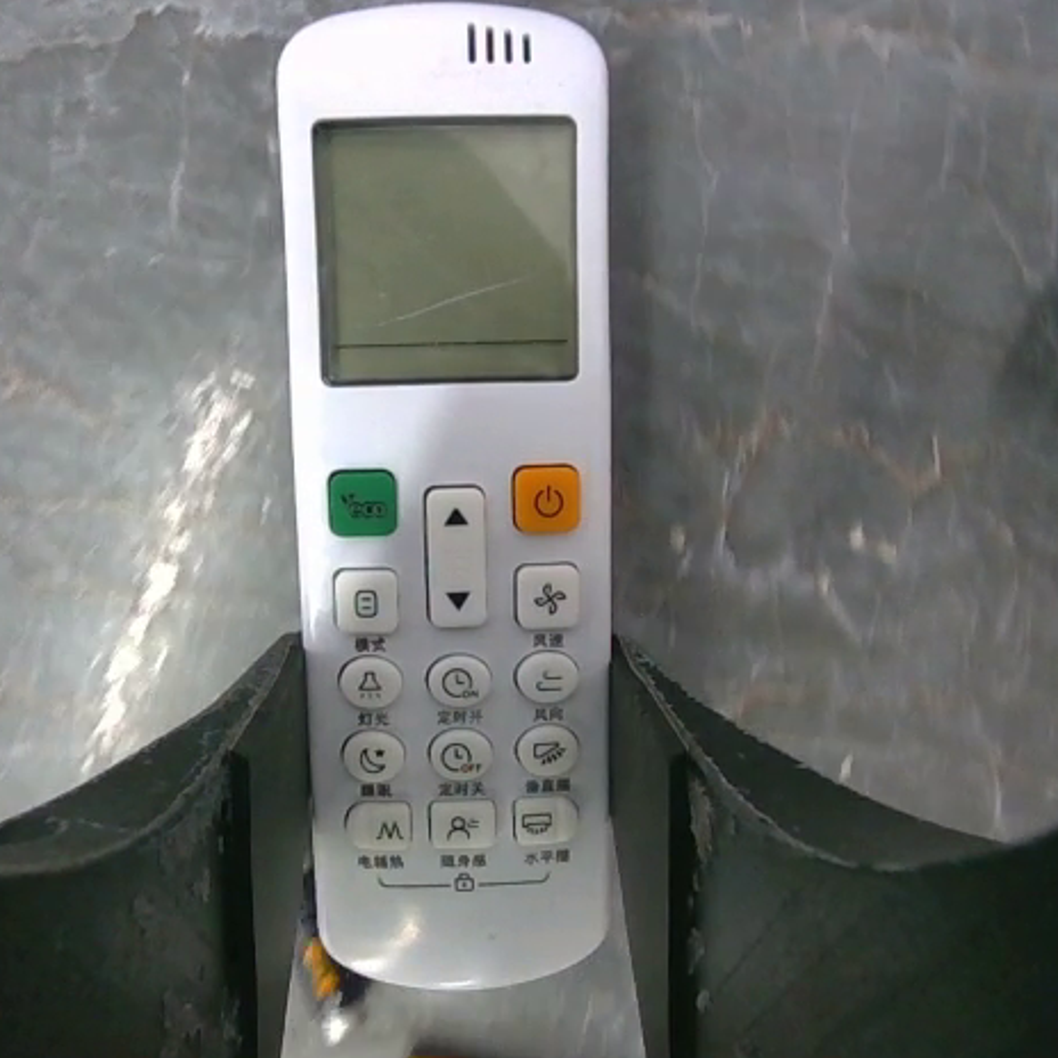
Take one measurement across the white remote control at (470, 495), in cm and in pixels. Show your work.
Physical span ≈ 4.5 cm
Edges: (297, 500), (609, 492)
Span in the image = √((609 - 297)² + (500 - 492)²) = 312 px
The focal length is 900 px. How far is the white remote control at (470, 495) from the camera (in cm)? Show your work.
Depth = focal length · physical span / span in the image = 900 · 4.5 / 312 = 13.0 cm
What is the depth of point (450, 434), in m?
0.126
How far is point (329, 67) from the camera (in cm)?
12.0
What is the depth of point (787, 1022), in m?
0.065
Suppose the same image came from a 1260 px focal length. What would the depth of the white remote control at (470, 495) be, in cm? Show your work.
Depth = focal length · physical span / span in the image = 1260 · 4.5 / 312 = 18.2 cm
